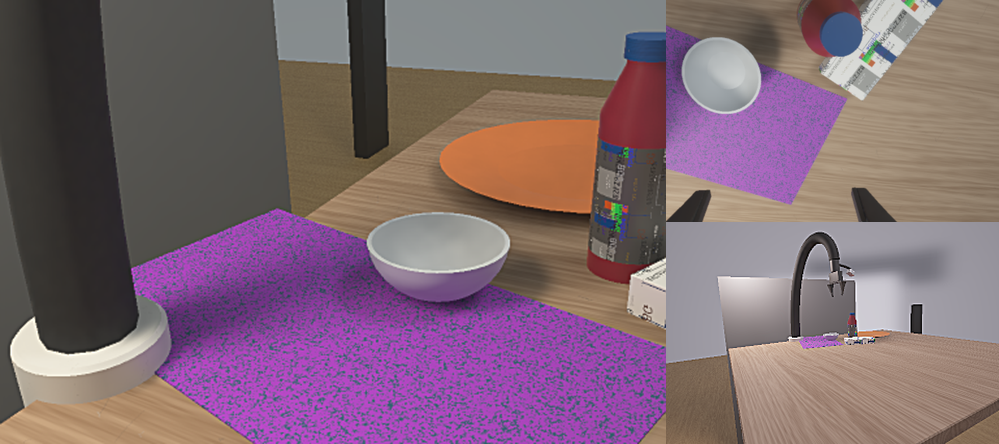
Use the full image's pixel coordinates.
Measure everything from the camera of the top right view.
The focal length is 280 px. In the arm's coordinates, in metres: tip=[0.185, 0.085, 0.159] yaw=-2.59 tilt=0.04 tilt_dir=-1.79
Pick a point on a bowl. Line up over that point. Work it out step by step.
Bowl: at (721, 75)
Where the gripper would land: (781, 68)
Offset right in the image ≈ -0.079 m
Offset up in the image ≈ -0.006 m
Image right, in the arm's axes = (cos(yaw), sin(yaw)) = (cos(-2.59), sin(-2.59)) = (-0.852, -0.524)
Image up, in the arm's axes = (-sin(yaw), cos(yaw)) = (0.524, -0.852)
Move = offset right × image right + offset up × image up = -0.079 × (-0.852, -0.524) + (-0.006) × (0.524, -0.852) = (0.064, 0.047) m
New position = tip + move = (0.185, 0.085) + (0.064, 0.047) = (0.249, 0.132) m
Distance to move = √(0.064² + 0.047²) = 0.079 m
Lined up already (within 0.02 m)? 0.079 ≥ 0.02, so no
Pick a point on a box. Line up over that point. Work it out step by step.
Box: at (885, 26)
Where the gripper would land: (781, 68)
Offset right in the image ≈ 0.122 m
Offset up in the image ≈ 0.053 m
Image right, in the arm's axes = (cos(yaw), sin(yaw)) = (cos(-2.59), sin(-2.59)) = (-0.852, -0.524)
Image up, in the arm's axes = (-sin(yaw), cos(yaw)) = (0.524, -0.852)
Move = offset right × image right + offset up × image up = 0.122 × (-0.852, -0.524) + 0.053 × (0.524, -0.852) = (-0.076, -0.109) m
New position = tip + move = (0.185, 0.085) + (-0.076, -0.109) = (0.109, -0.024) m
Distance to move = √((-0.076)² + (-0.109)²) = 0.133 m
Lined up already (within 0.02 m)? 0.133 ≥ 0.02, so no
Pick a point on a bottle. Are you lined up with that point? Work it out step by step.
Bottle: at (834, 28)
Where the gripper would land: (781, 68)
Offset right in the image ≈ 0.040 m
Offset up in the image ≈ 0.068 m
Image right, in the arm's axes = (cos(yaw), sin(yaw)) = (cos(-2.59), sin(-2.59)) = (-0.852, -0.524)
Image up, in the arm's axes = (-sin(yaw), cos(yaw)) = (0.524, -0.852)
Move = offset right × image right + offset up × image up = 0.040 × (-0.852, -0.524) + 0.068 × (0.524, -0.852) = (0.002, -0.079) m
New position = tip + move = (0.185, 0.085) + (0.002, -0.079) = (0.187, 0.006) m
Distance to move = √(0.002² + (-0.079)²) = 0.079 m
Lined up (within 0.02 m)? 0.079 ≥ 0.02, so no
